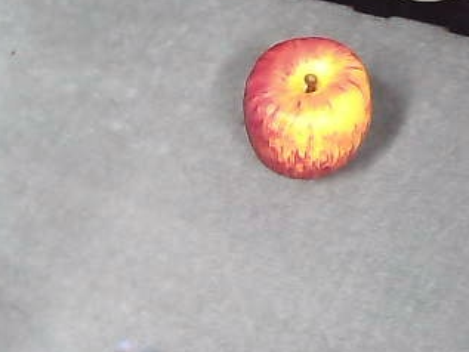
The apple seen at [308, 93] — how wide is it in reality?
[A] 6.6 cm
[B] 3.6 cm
A
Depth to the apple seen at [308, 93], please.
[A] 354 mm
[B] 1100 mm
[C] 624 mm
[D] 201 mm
A
